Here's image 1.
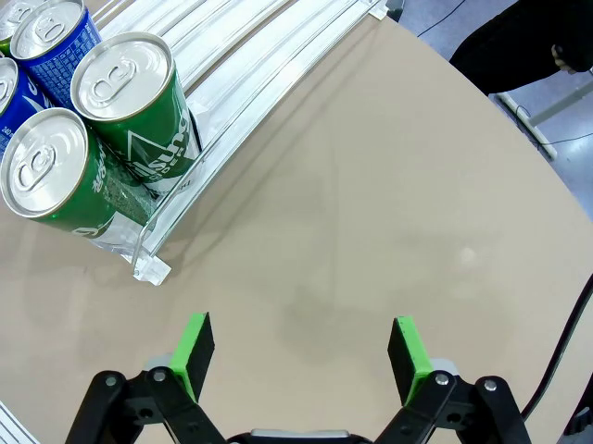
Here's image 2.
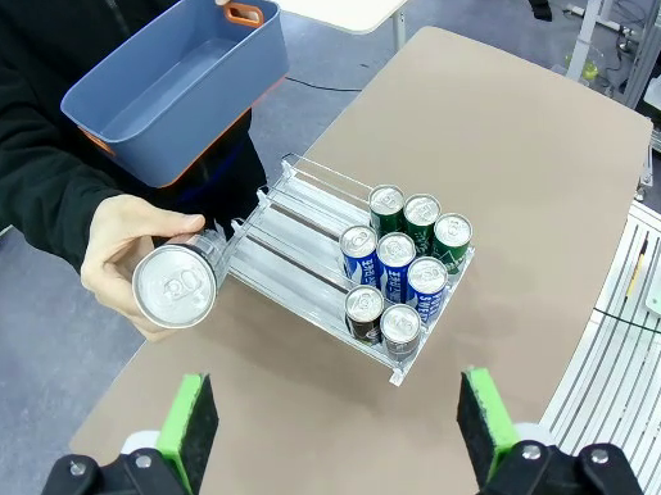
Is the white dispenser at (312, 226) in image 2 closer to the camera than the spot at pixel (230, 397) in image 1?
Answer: no
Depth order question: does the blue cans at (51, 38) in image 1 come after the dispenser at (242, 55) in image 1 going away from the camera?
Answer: no
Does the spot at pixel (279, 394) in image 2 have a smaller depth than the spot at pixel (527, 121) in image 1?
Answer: yes
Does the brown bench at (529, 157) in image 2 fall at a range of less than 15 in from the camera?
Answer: no
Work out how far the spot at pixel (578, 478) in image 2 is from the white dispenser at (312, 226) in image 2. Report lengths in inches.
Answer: 28.4 in
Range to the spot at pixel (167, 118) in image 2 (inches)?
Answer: 18.5 in
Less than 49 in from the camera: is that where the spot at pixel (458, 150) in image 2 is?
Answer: yes
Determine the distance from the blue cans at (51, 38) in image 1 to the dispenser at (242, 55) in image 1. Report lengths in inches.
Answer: 7.5 in
